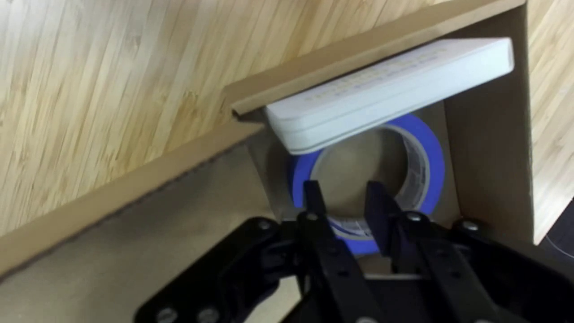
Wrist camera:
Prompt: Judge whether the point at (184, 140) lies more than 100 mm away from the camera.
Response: yes

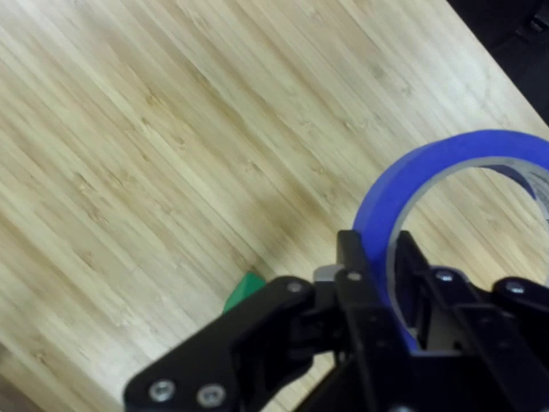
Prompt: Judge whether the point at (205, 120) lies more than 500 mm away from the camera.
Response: no

